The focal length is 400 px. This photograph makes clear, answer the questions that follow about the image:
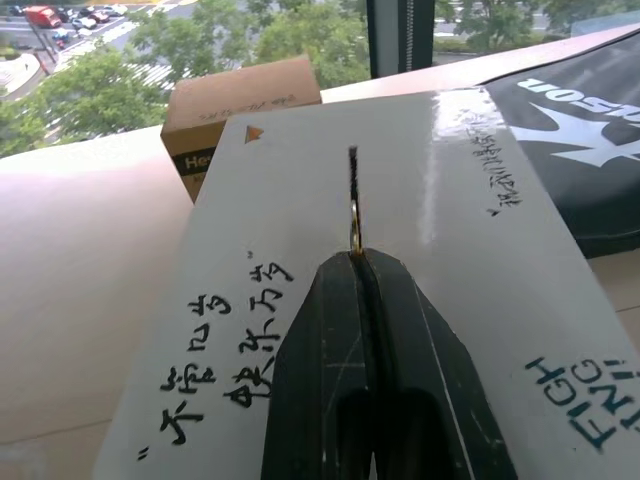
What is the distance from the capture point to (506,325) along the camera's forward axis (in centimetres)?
9.9

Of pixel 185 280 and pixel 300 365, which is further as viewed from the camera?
pixel 185 280

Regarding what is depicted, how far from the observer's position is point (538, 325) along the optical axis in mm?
98

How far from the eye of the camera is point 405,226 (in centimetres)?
12.6

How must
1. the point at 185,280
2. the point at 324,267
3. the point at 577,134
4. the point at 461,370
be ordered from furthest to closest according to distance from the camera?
the point at 577,134
the point at 185,280
the point at 324,267
the point at 461,370

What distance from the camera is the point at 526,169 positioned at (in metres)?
0.138

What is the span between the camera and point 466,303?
0.105 metres

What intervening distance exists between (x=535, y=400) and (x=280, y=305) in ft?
0.216

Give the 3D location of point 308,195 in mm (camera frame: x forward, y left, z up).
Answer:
(141, 5, 16)

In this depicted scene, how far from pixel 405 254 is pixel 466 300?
0.022 meters

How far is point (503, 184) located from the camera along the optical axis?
135mm

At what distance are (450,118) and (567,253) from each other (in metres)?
0.077

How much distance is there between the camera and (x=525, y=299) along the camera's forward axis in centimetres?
10.4

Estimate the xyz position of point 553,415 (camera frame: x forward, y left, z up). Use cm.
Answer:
(8.3, -4.9, -3.7)

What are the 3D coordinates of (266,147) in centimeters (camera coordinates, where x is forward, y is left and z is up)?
(16.6, 2.3, 3.9)

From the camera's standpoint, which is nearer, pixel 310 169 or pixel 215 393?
pixel 215 393

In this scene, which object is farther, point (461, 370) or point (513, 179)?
point (513, 179)

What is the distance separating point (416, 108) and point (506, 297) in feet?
0.325

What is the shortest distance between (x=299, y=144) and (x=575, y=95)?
0.365 meters

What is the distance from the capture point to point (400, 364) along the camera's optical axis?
60 mm

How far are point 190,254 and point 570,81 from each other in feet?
1.494

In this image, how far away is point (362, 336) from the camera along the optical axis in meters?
0.064

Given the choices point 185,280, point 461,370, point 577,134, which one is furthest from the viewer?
point 577,134
